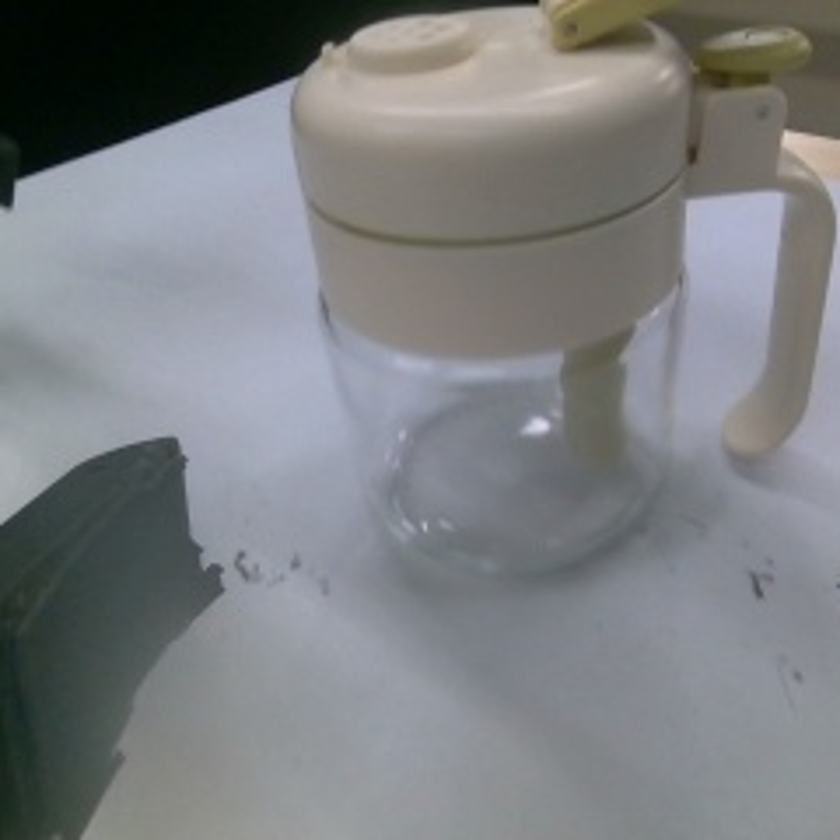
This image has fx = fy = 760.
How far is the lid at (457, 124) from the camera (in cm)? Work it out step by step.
Actual size ≈ 6.9 cm
Edges: (295, 124), (684, 124)
Apparent size = 684 - 295 = 389 px
Depth = focal length · actual size / apparent size = 760 · 6.9 / 389 = 13.5 cm
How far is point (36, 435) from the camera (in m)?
0.258
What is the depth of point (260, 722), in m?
0.169
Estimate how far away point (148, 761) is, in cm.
16.4
